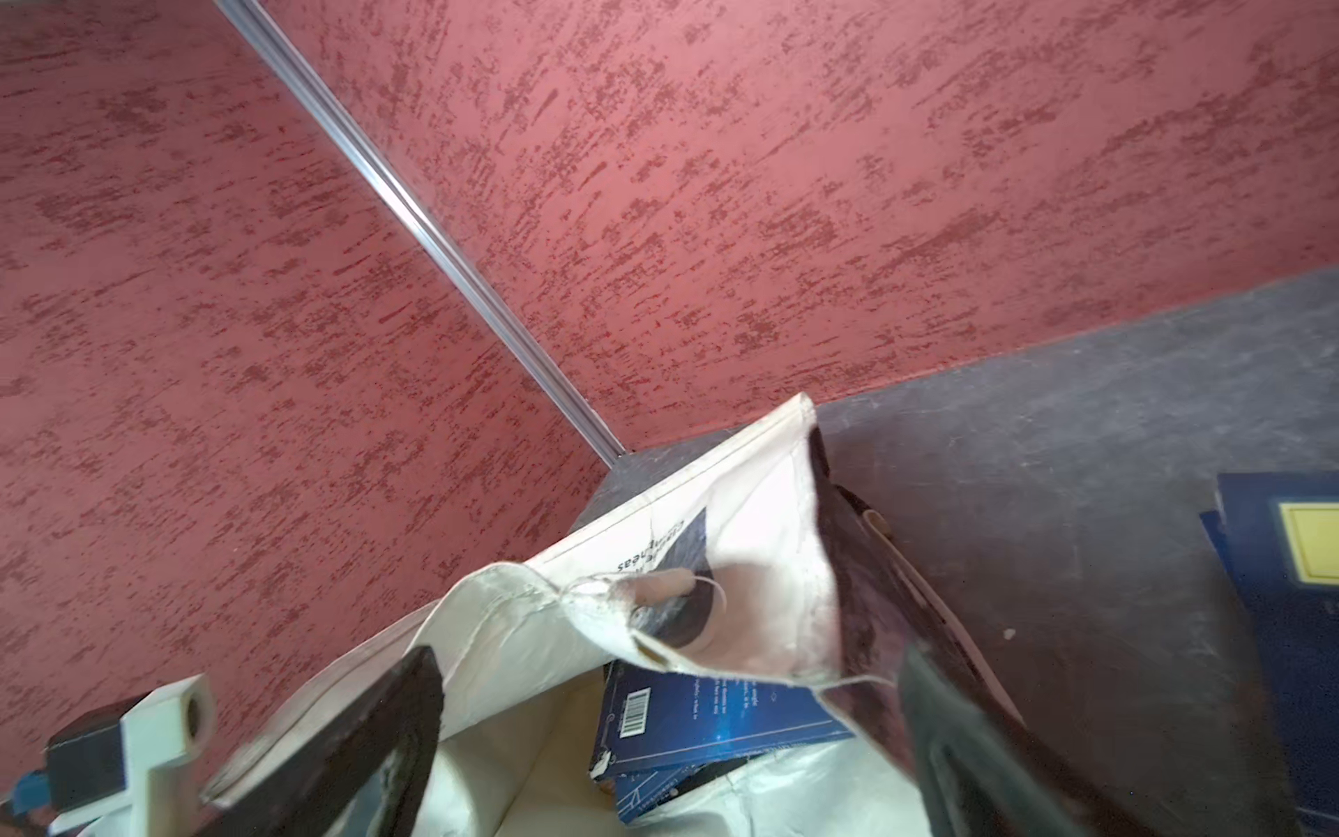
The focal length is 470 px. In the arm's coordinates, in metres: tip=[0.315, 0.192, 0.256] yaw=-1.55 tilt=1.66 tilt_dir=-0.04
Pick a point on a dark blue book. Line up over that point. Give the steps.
Dark blue book: at (713, 713)
Where the gripper would land: below the picture
Gap right in the picture ≈ -0.094 m
Gap up in the picture ≈ 0.149 m
Picture right, in the arm's axes = (cos(yaw), sin(yaw)) = (cos(-1.55), sin(-1.55)) = (0.021, -1.000)
Picture up, in the arm's axes = (-sin(yaw), cos(yaw)) = (1.000, 0.021)
Move = gap right × picture right + gap up × picture up = -0.094 × (0.021, -1.000) + 0.149 × (1.000, 0.021) = (0.147, 0.097) m
Target = tip + move = (0.315, 0.192) + (0.147, 0.097) = (0.462, 0.289) m
Length of the move = √(0.147² + 0.097²) = 0.176 m
Lined up to begin with (within 0.02 m)? 0.176 ≥ 0.02, so no
